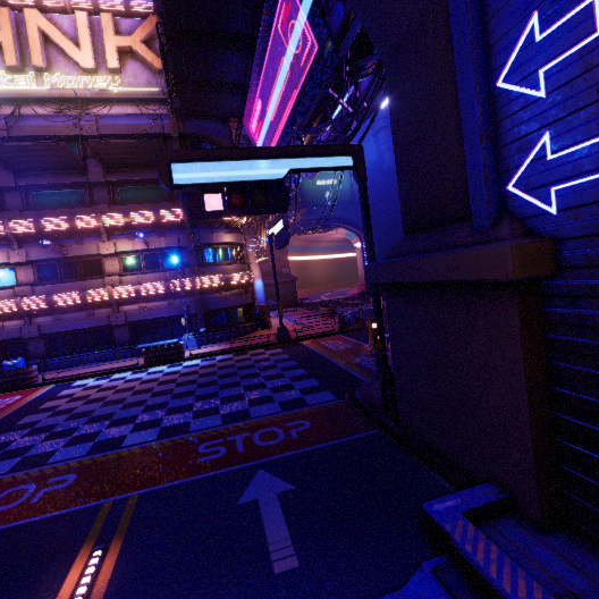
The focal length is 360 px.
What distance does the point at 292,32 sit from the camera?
43.7 feet

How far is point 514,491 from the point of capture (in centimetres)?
532

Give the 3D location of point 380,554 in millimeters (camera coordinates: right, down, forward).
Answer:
(1165, 3613, 5224)

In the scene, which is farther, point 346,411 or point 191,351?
point 191,351

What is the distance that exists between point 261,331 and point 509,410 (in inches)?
944

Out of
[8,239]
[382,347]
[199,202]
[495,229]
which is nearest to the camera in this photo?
[495,229]

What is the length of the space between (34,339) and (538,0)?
28.5 metres

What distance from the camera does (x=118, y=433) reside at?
37.3ft

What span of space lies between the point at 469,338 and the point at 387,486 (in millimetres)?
3191

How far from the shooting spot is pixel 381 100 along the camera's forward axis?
1205cm

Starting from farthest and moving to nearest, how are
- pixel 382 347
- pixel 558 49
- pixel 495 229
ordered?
1. pixel 382 347
2. pixel 495 229
3. pixel 558 49

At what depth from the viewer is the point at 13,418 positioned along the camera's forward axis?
14.7 meters

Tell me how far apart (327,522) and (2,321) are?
83.0 ft

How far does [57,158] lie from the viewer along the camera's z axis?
71.4ft

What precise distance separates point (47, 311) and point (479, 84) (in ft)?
86.8

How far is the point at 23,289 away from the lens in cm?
2307

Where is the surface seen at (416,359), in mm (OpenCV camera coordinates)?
(2442, 1222, 7468)

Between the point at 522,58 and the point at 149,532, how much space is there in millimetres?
9218

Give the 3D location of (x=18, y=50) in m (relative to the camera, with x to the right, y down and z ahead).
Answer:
(-16.47, -14.68, 21.49)

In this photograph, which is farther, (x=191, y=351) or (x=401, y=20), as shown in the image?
(x=191, y=351)

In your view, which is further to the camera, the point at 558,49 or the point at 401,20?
the point at 401,20

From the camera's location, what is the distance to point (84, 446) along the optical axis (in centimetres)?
1076

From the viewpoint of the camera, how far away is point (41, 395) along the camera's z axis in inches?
704
